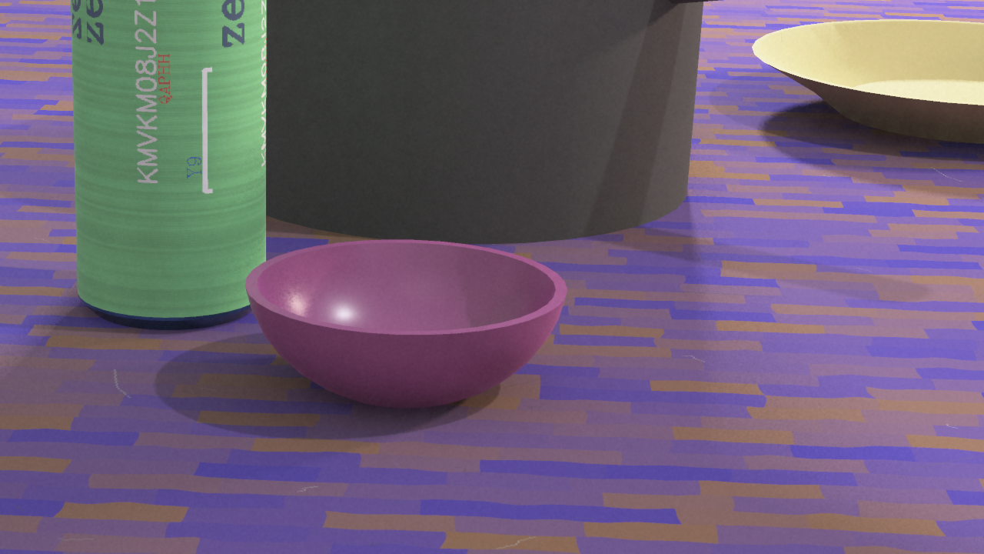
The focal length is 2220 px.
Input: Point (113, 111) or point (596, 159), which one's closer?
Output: point (113, 111)
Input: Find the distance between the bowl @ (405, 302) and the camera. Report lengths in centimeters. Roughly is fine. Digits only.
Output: 61
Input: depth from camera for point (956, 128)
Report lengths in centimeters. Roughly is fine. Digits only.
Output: 85
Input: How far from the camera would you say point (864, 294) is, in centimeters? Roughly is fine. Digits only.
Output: 67
